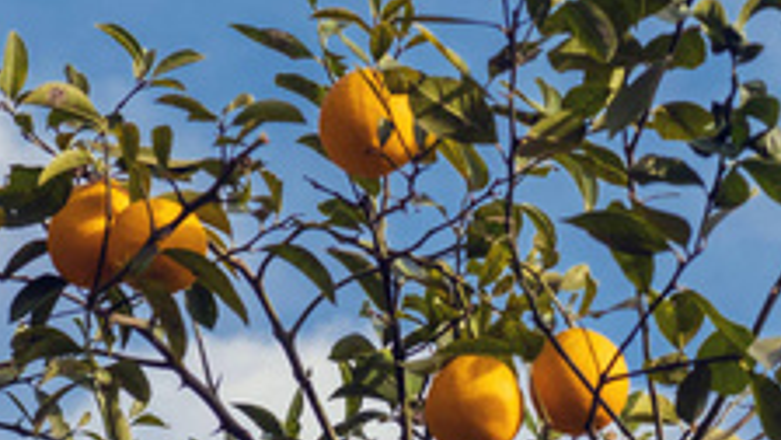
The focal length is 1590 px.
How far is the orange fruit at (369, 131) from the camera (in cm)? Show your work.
Edge pixels: (369, 68), (369, 180)
Real size: about 15.8 cm
Size in the image = 180 - 68 = 112 px
Distance = focal length * real size / size in the image = 1590 * 15.8 / 112 = 224.3 cm
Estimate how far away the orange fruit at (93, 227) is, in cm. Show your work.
Edge pixels: (92, 182), (92, 288)
Real size: about 15.5 cm
Size in the image = 288 - 182 = 106 px
Distance = focal length * real size / size in the image = 1590 * 15.5 / 106 = 232.5 cm
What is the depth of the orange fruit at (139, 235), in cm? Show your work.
Edge pixels: (114, 216), (205, 254)
Real size: about 14.4 cm
Size in the image = sqrt((205 - 114)^2 + (254 - 216)^2) = 99 px
Distance = focal length * real size / size in the image = 1590 * 14.4 / 99 = 231.3 cm
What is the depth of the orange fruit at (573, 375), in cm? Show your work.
Edge pixels: (578, 327), (578, 436)
Real size: about 15.9 cm
Size in the image = 436 - 327 = 109 px
Distance = focal length * real size / size in the image = 1590 * 15.9 / 109 = 231.9 cm
